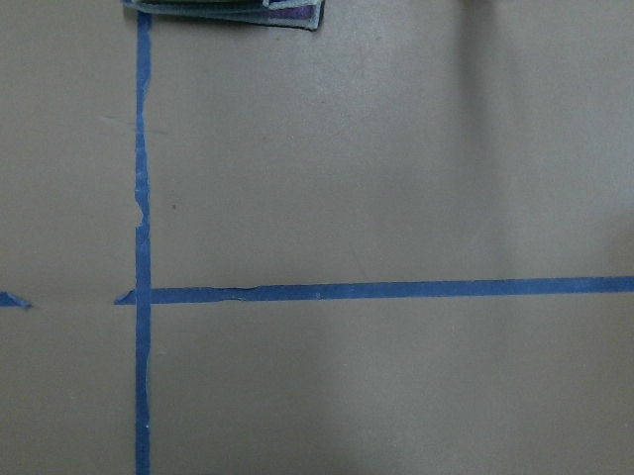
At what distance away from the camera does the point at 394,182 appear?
0.299 meters

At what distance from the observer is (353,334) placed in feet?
0.969

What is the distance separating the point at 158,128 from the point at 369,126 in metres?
0.140

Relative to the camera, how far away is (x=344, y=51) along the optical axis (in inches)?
11.96

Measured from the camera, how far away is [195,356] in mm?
297

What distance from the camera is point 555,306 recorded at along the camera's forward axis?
29.3cm

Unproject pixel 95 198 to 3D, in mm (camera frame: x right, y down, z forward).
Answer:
(-147, -25, 303)

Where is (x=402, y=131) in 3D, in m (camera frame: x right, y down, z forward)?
(0.055, -0.069, 0.300)

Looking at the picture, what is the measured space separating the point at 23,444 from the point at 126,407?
7.2 cm

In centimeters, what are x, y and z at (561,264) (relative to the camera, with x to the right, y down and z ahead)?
(15.6, 1.8, 29.4)

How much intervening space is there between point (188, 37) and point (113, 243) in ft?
0.482

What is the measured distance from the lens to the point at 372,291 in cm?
29.6

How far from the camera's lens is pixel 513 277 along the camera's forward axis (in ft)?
0.966

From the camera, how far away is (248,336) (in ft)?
0.974

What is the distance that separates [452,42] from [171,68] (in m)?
0.187

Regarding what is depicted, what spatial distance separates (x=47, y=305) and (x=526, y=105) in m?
0.341

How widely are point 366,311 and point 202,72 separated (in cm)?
19.1

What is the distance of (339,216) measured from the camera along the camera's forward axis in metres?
0.299
